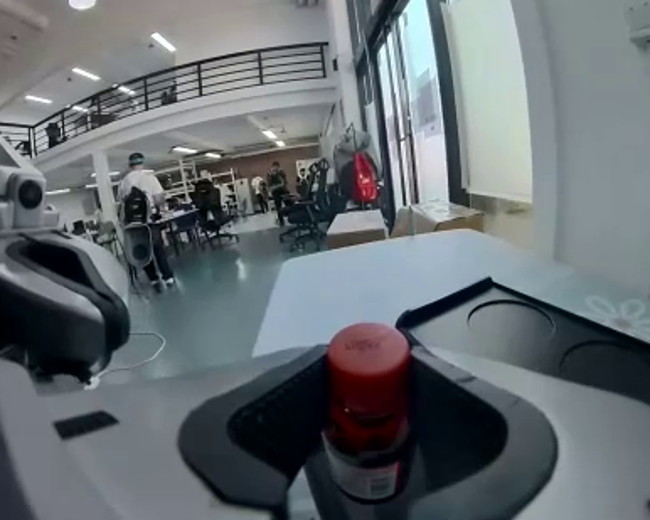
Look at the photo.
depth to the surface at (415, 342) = 226 millimetres
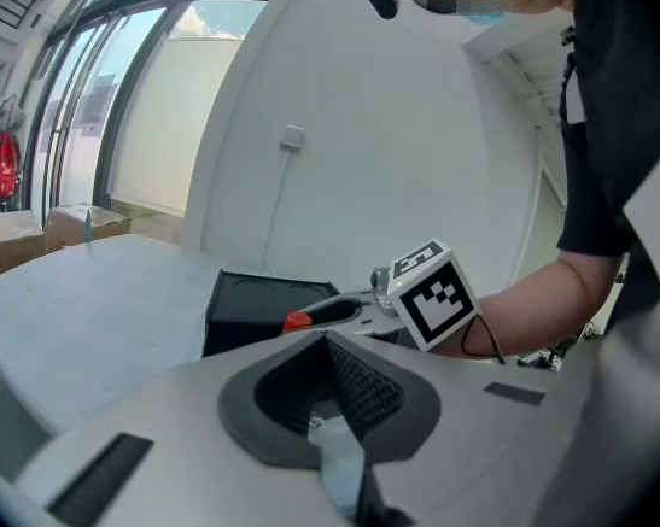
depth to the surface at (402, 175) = 785 millimetres
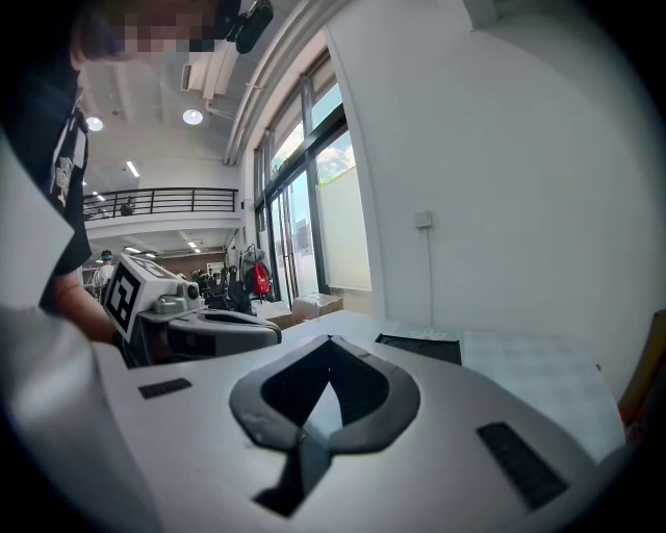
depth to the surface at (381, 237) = 958 millimetres
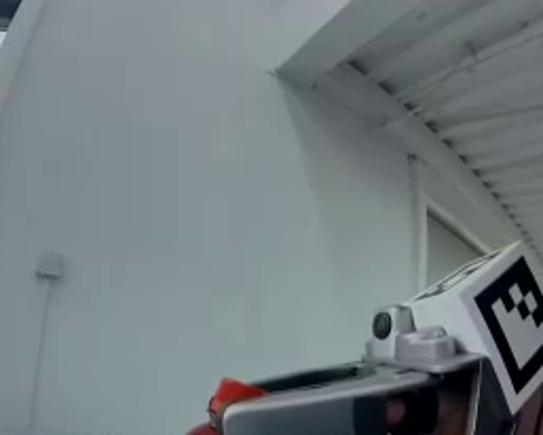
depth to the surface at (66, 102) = 1049 millimetres
